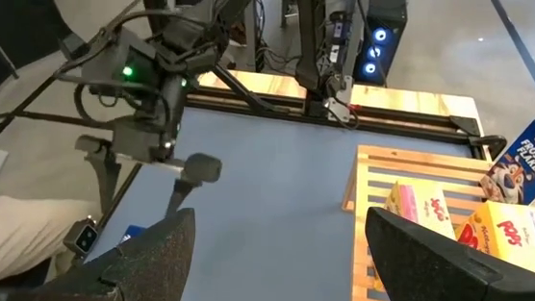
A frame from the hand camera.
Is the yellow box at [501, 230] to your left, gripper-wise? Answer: no
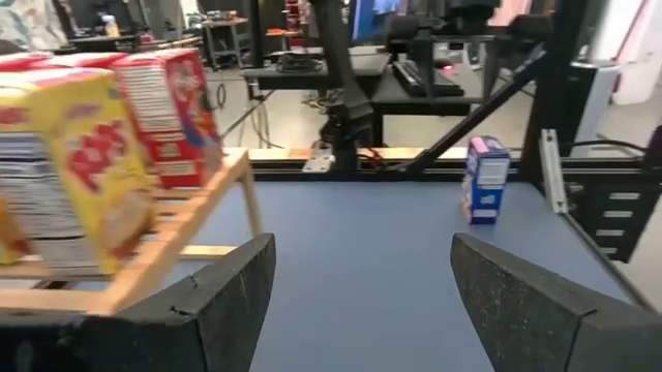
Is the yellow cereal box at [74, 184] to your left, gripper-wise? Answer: yes
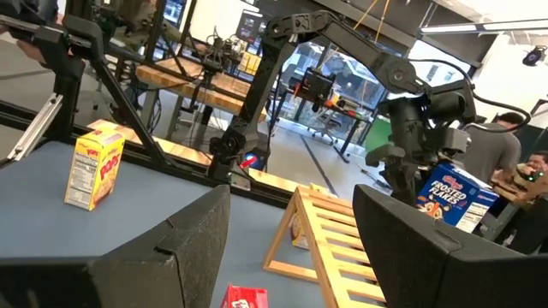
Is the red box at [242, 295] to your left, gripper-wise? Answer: yes
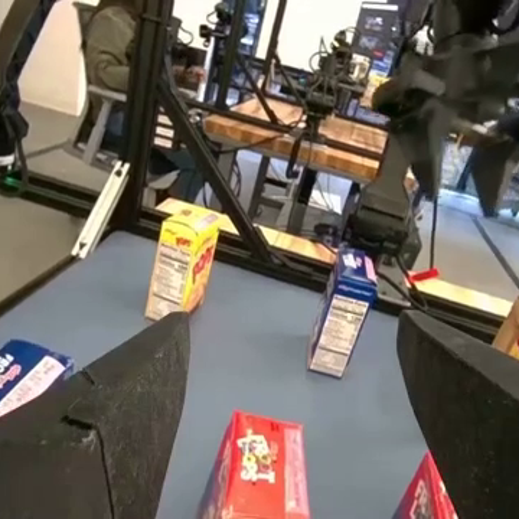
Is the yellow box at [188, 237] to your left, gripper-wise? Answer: yes
